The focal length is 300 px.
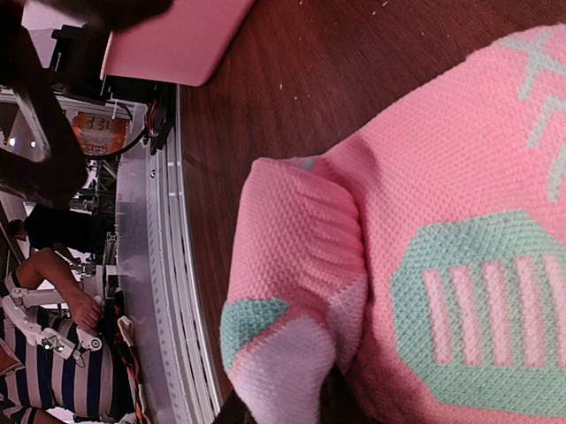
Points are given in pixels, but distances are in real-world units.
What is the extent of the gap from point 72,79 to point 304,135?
288mm

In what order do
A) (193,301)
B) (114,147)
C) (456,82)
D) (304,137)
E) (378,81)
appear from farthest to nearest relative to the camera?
(114,147), (193,301), (304,137), (378,81), (456,82)

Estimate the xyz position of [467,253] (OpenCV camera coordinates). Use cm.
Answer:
(4.0, 1.0, 5.8)

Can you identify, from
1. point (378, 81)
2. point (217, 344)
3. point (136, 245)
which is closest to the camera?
point (378, 81)

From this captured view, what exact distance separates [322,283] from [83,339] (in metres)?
0.78

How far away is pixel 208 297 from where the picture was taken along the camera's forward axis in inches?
7.26

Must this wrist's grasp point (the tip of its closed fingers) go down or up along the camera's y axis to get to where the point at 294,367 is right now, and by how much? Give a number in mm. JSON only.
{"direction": "up", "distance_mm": 18}

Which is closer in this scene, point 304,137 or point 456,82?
point 456,82

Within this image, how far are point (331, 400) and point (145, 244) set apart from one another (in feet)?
1.05

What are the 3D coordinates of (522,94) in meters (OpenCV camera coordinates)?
(0.051, -0.025, 0.047)

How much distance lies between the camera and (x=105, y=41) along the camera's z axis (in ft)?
0.85

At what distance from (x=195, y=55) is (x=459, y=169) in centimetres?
19.5

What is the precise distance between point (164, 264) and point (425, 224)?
242 millimetres

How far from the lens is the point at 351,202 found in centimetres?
8.3

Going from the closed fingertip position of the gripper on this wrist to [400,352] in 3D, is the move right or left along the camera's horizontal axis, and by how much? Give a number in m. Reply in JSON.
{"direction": "right", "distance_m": 0.028}

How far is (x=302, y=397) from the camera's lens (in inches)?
2.40

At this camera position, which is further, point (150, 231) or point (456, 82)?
point (150, 231)

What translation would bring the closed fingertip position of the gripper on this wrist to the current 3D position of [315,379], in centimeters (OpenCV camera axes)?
(0.5, -1.4, -2.8)

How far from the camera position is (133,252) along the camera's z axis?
1.359 feet

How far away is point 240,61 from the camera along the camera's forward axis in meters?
0.17

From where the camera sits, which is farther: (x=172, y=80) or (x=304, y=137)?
(x=172, y=80)

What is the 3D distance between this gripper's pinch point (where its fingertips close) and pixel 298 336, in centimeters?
3.7

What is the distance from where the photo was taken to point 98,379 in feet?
1.85

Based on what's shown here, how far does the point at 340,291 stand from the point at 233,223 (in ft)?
0.32

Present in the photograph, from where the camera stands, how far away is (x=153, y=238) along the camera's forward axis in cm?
29.6

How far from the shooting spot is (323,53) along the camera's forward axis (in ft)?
0.37

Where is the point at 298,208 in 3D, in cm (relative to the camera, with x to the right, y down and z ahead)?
(0.3, 0.0, 7.5)
